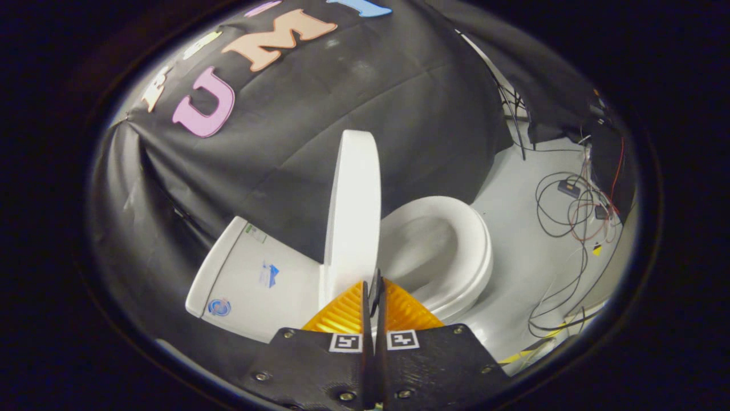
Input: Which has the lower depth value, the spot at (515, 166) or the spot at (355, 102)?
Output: In the depth comparison of the spot at (515, 166) and the spot at (355, 102), the closer one is the spot at (355, 102).
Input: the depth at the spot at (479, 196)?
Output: The distance from the camera to the spot at (479, 196) is 864 millimetres.
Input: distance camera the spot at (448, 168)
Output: The camera sees the spot at (448, 168) at a depth of 740 millimetres.
